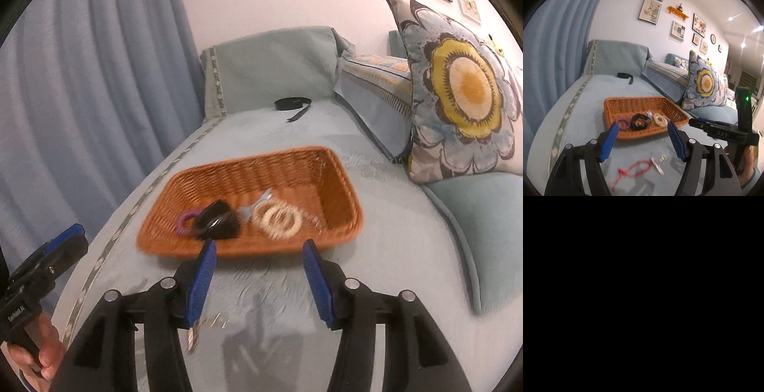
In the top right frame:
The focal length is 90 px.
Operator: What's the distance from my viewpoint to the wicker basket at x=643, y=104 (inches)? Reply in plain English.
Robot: 16.0 inches or so.
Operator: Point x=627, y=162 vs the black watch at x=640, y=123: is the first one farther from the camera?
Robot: No.
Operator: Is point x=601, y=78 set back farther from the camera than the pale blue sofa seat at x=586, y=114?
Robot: Yes.
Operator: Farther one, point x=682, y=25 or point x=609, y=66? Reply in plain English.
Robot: Point x=682, y=25 is the farther one.
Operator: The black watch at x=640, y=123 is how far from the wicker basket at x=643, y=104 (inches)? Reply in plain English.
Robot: Close to 5.1 inches.
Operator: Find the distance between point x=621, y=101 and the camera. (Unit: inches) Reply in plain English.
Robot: Point x=621, y=101 sits about 14.2 inches away.
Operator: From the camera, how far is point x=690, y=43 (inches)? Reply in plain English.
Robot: Approximately 56.9 inches.
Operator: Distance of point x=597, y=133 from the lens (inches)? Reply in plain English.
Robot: Around 10.1 inches.
